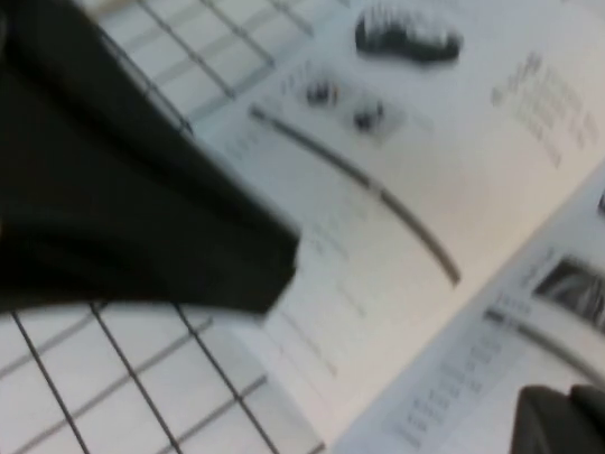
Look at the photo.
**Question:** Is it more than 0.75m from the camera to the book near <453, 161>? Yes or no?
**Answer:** No.

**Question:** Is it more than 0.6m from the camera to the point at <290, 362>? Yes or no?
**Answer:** No.

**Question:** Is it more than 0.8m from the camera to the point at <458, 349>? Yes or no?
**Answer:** No.

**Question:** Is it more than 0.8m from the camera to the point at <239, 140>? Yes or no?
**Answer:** No.

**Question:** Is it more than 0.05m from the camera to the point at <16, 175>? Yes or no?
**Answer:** Yes.

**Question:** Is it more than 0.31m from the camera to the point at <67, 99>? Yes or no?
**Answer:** No.

